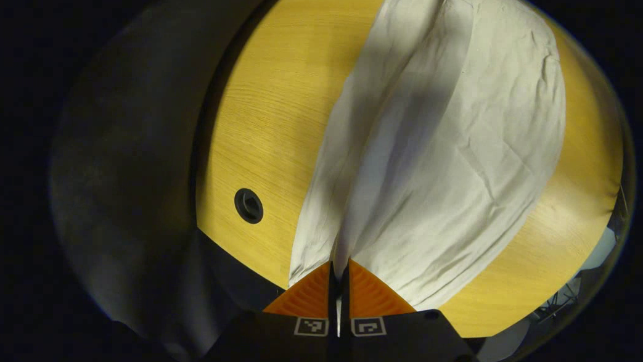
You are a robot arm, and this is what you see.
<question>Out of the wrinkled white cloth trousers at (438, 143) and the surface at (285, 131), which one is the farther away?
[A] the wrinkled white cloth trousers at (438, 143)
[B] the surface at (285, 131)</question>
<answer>B</answer>
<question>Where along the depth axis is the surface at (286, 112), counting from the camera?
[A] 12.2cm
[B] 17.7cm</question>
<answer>B</answer>
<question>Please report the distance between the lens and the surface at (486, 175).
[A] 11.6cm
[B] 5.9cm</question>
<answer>A</answer>
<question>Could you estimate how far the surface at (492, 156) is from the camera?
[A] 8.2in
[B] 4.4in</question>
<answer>B</answer>
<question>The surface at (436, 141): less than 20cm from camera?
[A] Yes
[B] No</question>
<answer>A</answer>
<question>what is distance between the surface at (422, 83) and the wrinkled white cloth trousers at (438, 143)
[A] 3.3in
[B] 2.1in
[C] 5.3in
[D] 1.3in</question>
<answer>B</answer>
